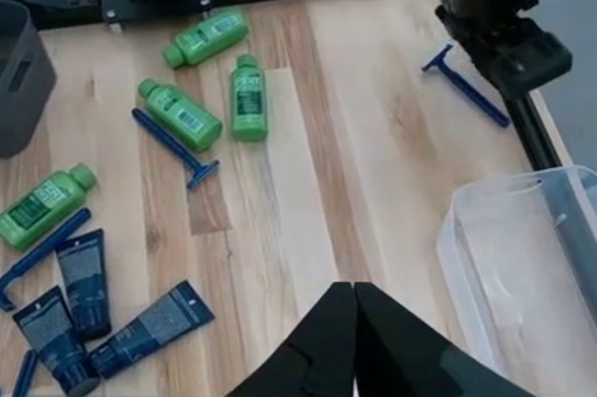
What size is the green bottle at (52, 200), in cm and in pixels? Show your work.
Real size ~ 9.8 cm
Opposite edges: (3, 238), (91, 171)
Apparent size = sqrt((91 - 3)**2 + (238 - 171)**2) = 111 px
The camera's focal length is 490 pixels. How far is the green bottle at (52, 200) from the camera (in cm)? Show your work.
Distance from the camera = focal length * real size / apparent size = 490 * 9.8 / 111 = 43.3 cm
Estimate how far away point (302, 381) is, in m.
0.06
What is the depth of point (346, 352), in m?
0.07
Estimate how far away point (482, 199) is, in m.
0.50
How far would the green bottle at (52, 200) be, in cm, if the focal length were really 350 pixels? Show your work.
Distance from the camera = focal length * real size / apparent size = 350 * 9.8 / 111 = 30.9 cm
